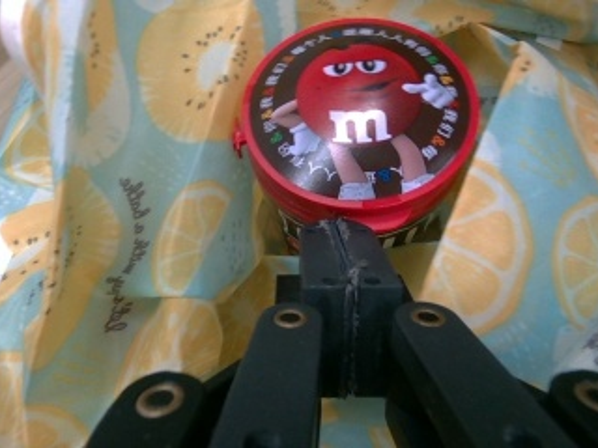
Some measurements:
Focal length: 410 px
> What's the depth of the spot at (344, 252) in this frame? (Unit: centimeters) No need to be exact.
around 8 cm
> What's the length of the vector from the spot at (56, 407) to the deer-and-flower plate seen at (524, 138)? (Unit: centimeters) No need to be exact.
not in frame
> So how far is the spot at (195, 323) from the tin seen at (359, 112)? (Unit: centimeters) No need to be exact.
around 7 cm
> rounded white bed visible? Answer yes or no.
no
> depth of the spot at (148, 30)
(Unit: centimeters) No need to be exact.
around 11 cm
